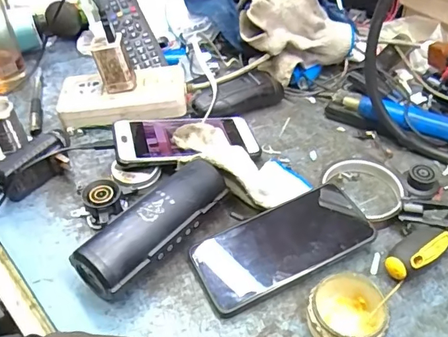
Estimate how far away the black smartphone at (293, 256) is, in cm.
42.6
